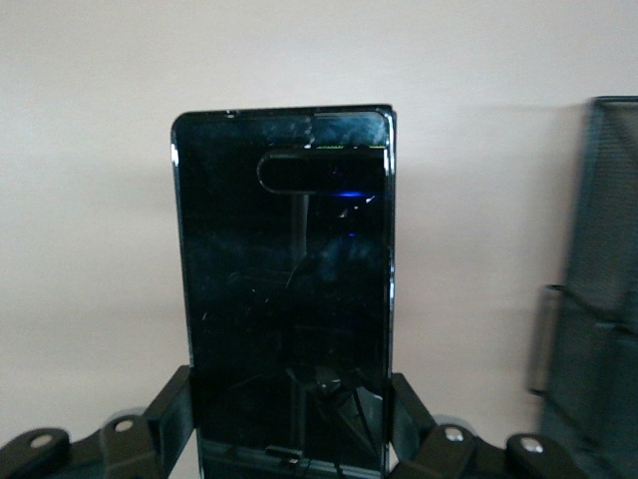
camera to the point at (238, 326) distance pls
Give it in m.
0.127m
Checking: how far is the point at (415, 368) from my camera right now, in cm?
30.7cm
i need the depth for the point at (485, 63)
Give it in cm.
25.8cm
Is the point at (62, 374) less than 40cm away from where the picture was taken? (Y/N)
Y
